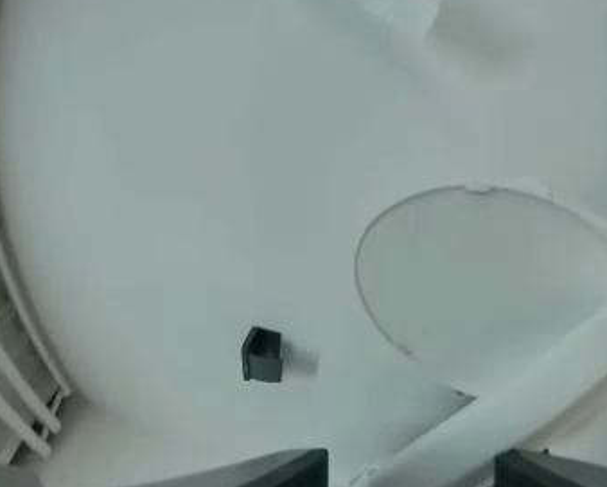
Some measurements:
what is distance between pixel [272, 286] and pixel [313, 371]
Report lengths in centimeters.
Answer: 37.5 centimeters
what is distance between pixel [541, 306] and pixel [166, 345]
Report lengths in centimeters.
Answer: 128.4 centimeters
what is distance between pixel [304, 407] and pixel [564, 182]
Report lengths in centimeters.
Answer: 125.2 centimeters
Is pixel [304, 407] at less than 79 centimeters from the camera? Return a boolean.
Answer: False
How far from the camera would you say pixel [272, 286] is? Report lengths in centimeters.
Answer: 84.6 centimeters
